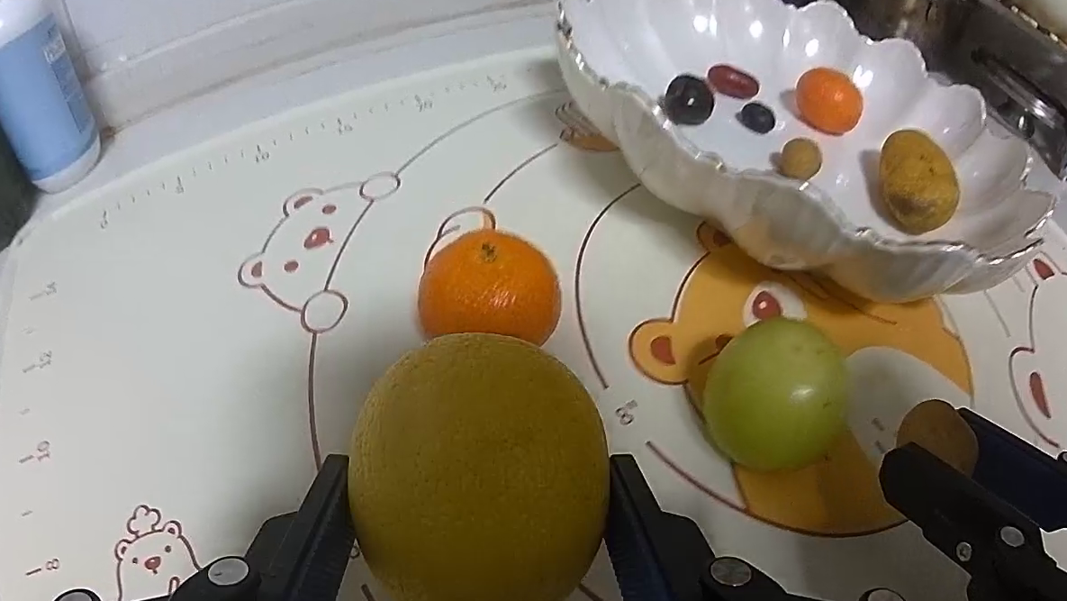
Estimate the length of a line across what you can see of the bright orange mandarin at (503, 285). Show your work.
Actual size: about 4.5 cm
Edges: (420, 280), (560, 290)
Size in pixels = sqrt((560 - 420)^2 + (290 - 280)^2) = 140 px
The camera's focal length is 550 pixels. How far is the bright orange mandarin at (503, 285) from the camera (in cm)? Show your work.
Depth = focal length * actual size / size in pixels = 550 * 4.5 / 140 = 17.7 cm
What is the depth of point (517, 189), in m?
0.252
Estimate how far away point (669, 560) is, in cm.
8.1
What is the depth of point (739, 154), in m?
0.260
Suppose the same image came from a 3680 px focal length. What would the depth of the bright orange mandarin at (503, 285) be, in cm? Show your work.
Depth = focal length * actual size / size in pixels = 3680 * 4.5 / 140 = 118.3 cm
